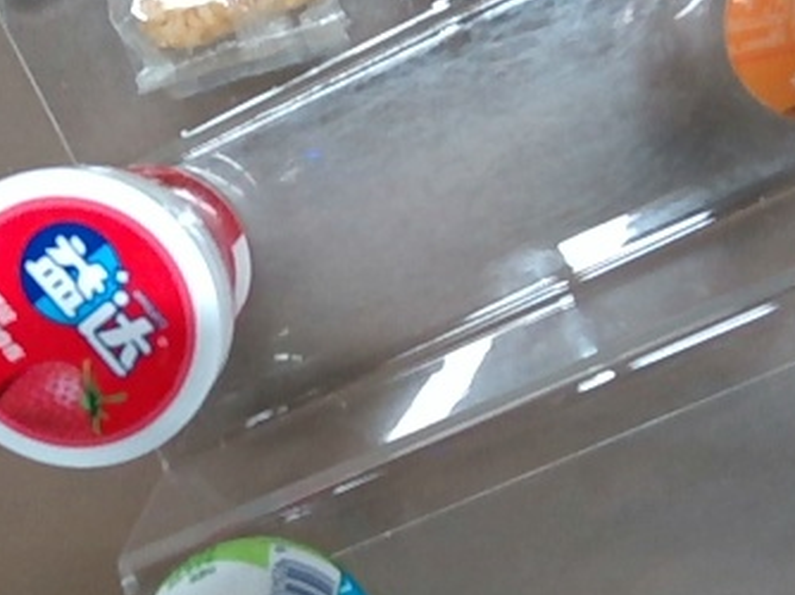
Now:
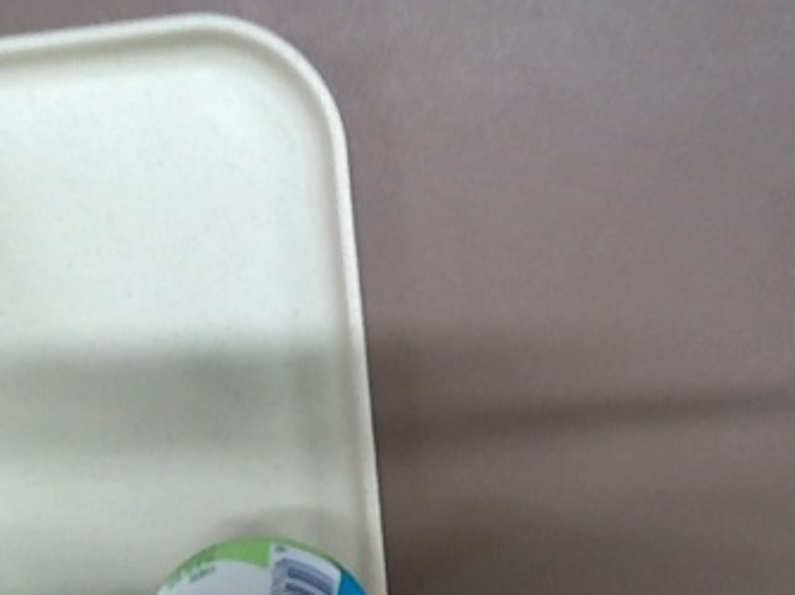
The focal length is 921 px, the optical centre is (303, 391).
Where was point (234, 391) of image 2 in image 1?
out of view
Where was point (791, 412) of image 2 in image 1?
out of view
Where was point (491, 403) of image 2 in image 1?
out of view
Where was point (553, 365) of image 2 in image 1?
out of view
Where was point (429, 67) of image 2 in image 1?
out of view
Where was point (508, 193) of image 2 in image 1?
out of view
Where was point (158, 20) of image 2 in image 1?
out of view
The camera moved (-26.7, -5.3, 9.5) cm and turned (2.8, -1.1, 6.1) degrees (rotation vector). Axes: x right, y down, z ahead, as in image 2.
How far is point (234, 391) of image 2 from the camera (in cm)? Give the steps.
Match in image 1: out of view, so can't triangulate
Depth ≈ 24.2 cm
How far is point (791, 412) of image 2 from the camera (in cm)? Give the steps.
Match in image 1: out of view, so can't triangulate
Depth ≈ 23.9 cm
